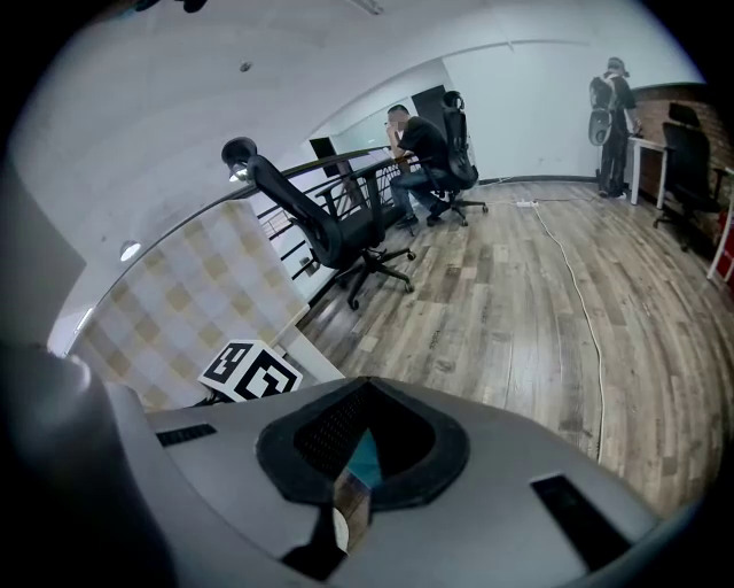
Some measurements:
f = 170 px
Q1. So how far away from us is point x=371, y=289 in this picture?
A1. Estimated at 125.7 cm.

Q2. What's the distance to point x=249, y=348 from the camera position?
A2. Maybe 15.9 cm.

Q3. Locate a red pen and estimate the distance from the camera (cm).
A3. I can't answer that: there isn't a red pen in the photo.

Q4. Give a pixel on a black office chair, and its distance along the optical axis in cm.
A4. x=344, y=237, 81.7 cm

